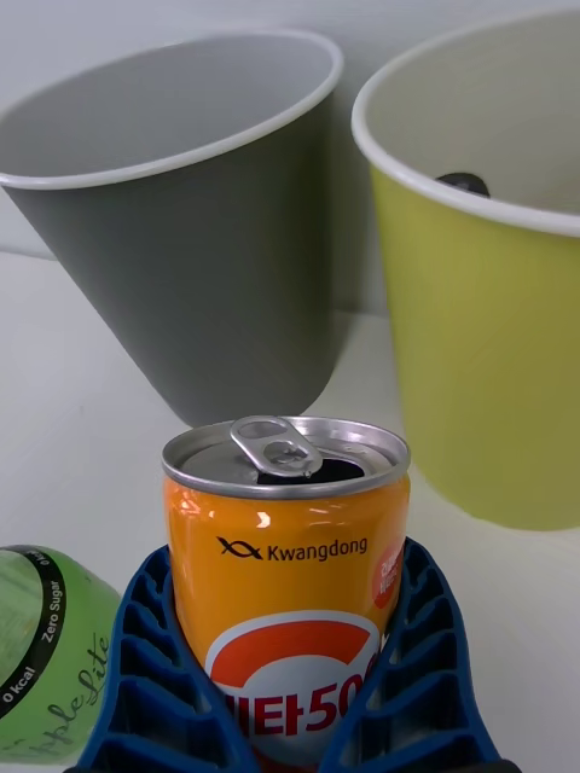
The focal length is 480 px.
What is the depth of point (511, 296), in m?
0.161
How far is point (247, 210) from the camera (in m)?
0.233
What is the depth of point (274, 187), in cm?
23.3
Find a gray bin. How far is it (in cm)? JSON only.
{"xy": [198, 210], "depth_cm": 22.1}
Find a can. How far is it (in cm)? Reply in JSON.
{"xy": [286, 568], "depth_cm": 7.5}
